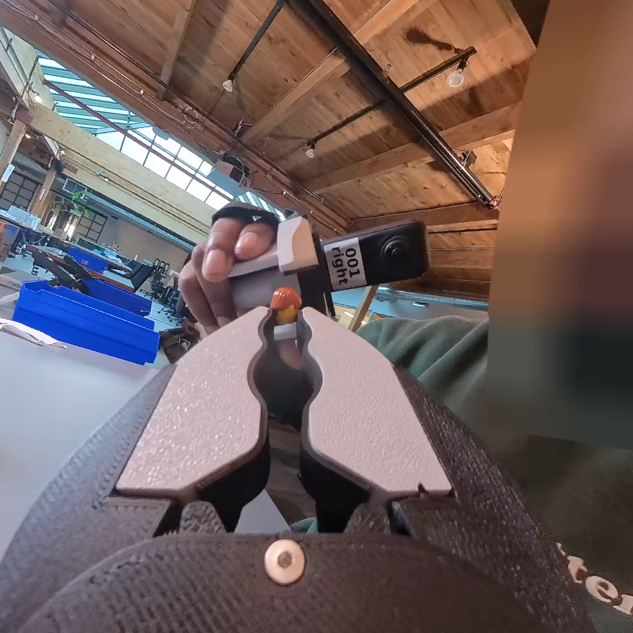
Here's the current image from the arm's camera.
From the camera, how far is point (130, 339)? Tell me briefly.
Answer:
The camera's distance to point (130, 339) comes out to 71.1 cm.
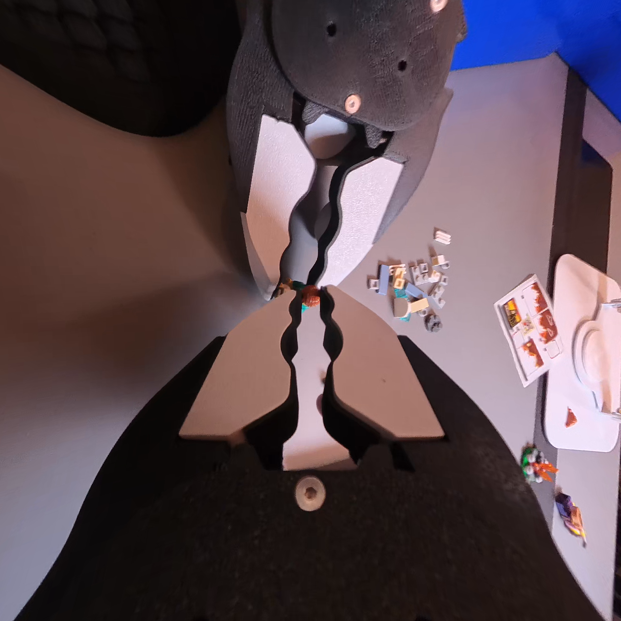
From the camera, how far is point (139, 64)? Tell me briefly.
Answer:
The camera's distance to point (139, 64) comes out to 13.6 cm.
